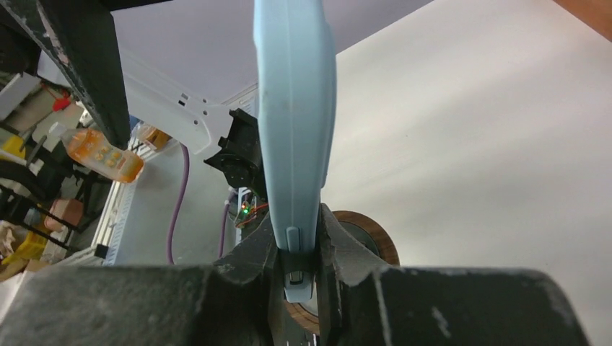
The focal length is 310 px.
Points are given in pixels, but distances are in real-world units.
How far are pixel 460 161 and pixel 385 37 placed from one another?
0.308 metres

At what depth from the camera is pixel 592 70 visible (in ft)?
1.167

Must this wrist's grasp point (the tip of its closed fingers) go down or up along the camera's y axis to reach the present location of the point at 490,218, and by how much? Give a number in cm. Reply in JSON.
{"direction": "down", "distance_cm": 3.1}

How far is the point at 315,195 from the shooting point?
0.080 m

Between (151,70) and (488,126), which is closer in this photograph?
(151,70)

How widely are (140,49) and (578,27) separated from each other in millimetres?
729

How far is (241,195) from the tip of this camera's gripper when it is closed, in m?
0.415

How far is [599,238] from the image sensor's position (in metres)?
0.281

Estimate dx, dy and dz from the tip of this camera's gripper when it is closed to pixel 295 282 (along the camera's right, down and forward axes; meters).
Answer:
(-0.002, 0.022, -0.040)

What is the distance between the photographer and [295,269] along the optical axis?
0.339 ft

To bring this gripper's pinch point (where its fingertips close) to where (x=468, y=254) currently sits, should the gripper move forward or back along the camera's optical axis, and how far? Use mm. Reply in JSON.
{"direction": "forward", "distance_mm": 179}

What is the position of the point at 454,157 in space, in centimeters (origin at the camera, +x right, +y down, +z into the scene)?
(18.8, -2.1, 38.9)

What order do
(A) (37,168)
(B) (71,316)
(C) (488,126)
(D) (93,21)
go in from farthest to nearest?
(A) (37,168), (C) (488,126), (D) (93,21), (B) (71,316)

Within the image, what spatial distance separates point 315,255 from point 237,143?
321mm

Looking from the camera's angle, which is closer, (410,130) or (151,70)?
(151,70)

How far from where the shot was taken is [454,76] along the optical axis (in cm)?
45.1

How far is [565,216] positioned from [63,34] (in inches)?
15.89

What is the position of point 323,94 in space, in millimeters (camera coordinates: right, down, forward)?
(4, -16, 62)

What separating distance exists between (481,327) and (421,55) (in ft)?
1.786

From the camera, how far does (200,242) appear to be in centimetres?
54.9

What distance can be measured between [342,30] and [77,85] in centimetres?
60.7

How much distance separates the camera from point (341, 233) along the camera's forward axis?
103 millimetres

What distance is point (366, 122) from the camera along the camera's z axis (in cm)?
49.3

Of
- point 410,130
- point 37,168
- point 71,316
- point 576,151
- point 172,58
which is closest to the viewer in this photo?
point 71,316

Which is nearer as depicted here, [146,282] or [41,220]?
[146,282]

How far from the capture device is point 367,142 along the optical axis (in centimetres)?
47.2

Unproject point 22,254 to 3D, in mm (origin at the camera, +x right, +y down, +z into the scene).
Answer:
(-2157, 619, 2369)
